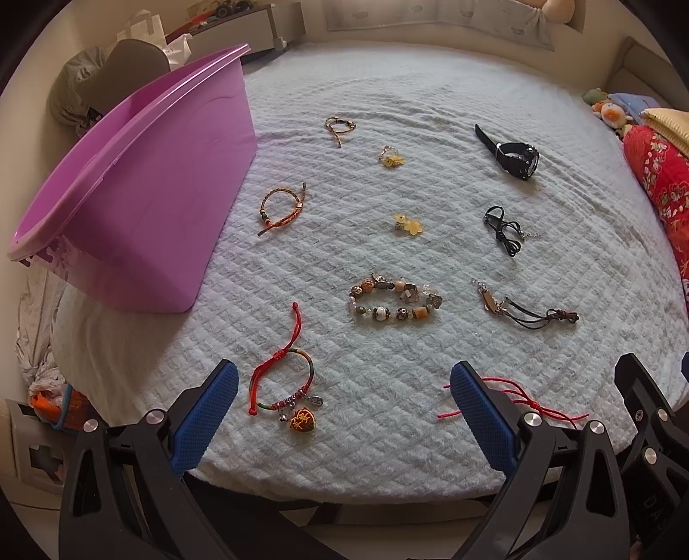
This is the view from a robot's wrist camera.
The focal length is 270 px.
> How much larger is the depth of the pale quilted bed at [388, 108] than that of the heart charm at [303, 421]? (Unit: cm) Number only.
22.9
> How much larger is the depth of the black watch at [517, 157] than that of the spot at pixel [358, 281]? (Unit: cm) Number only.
3.9
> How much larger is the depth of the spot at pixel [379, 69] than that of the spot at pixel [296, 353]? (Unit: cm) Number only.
33.1
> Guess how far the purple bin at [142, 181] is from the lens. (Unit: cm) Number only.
14.3
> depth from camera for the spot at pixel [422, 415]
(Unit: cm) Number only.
18.8
